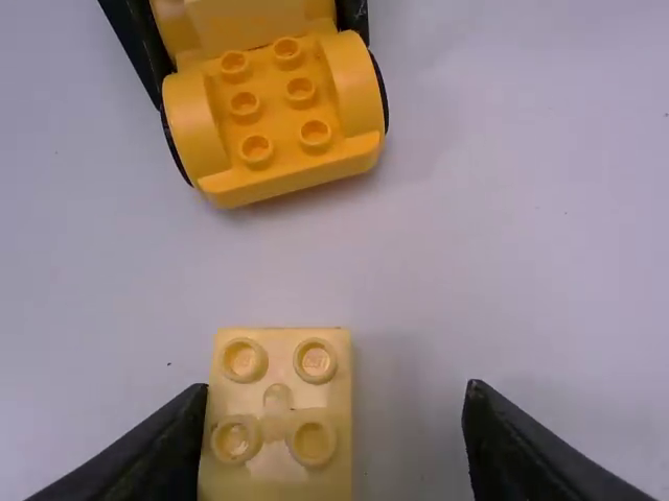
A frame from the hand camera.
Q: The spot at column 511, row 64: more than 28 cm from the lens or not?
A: No
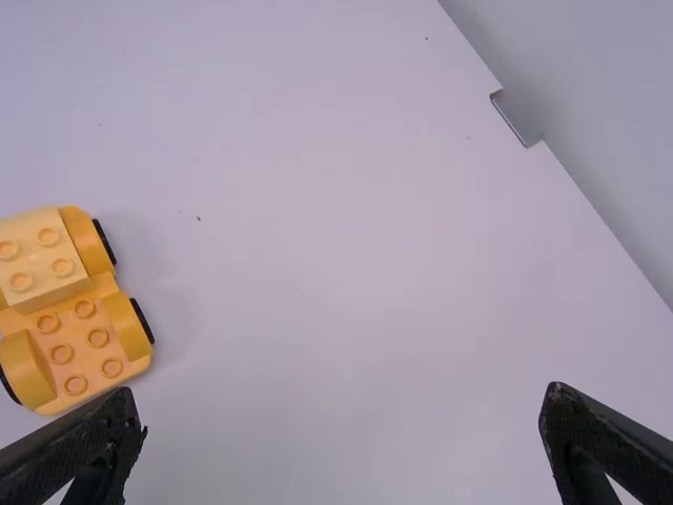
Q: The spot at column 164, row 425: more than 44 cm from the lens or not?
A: No
